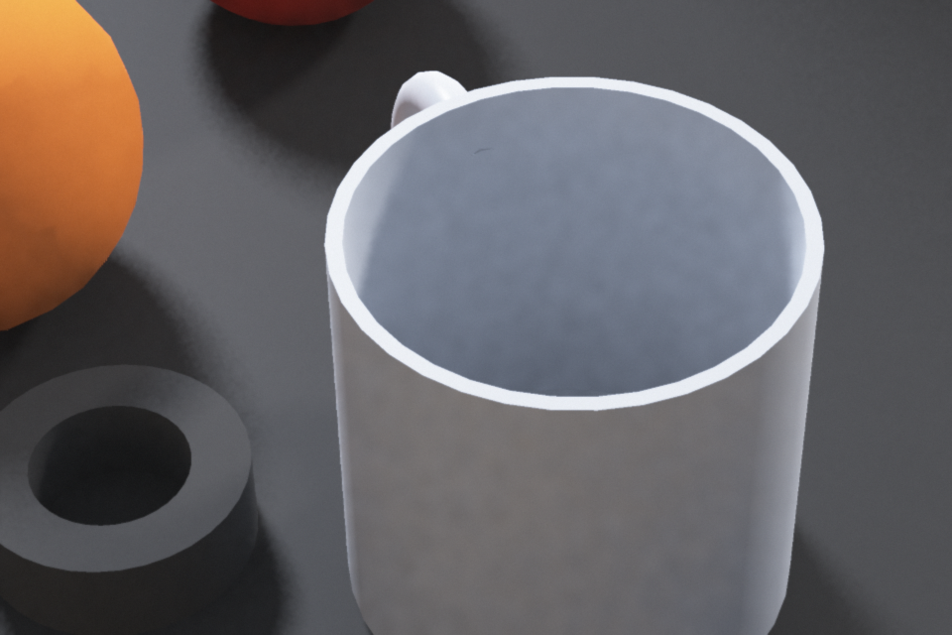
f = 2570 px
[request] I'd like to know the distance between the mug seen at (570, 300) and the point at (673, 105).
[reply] Around 5.7 cm.
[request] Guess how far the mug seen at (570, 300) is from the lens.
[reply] Around 51.8 cm.
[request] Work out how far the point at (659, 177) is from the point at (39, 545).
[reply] Around 13.7 cm.
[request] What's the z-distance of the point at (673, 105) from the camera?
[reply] Around 47.7 cm.
